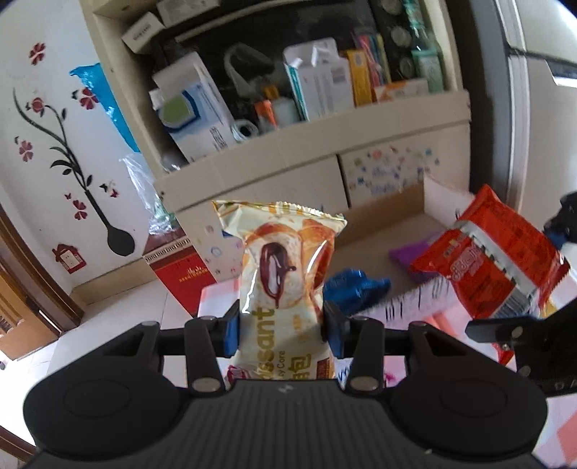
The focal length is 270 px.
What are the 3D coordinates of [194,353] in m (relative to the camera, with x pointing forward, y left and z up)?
(0.073, 0.028, -0.034)

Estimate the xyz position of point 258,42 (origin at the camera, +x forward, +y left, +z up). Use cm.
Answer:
(35.0, 4.4, 32.7)

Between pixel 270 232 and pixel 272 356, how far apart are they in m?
0.057

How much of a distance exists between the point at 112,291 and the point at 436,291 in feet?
4.102

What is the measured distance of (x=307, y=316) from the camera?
4.58 inches

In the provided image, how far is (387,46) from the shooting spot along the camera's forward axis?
348 millimetres

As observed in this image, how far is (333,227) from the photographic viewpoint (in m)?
0.138

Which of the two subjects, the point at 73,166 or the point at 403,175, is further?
the point at 73,166

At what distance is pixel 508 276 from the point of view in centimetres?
12.3

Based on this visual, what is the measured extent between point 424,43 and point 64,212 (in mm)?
1239

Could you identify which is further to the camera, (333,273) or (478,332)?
(333,273)

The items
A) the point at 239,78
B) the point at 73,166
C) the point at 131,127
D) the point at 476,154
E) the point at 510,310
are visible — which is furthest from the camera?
the point at 73,166

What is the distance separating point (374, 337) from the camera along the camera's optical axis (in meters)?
0.083

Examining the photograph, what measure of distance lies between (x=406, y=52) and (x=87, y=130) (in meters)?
0.937

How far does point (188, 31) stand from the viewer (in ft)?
0.928

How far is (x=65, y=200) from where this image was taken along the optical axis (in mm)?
773

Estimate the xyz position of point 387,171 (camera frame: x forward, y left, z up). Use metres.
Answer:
(0.397, -0.162, 0.112)

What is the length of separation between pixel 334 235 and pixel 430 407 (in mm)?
99

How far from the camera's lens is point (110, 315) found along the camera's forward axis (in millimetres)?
945

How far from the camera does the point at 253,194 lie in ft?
1.281

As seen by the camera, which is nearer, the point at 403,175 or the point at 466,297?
the point at 466,297

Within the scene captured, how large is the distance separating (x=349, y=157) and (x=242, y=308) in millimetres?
322

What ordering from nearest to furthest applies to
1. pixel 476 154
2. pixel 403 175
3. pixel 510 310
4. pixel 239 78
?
pixel 510 310, pixel 239 78, pixel 403 175, pixel 476 154
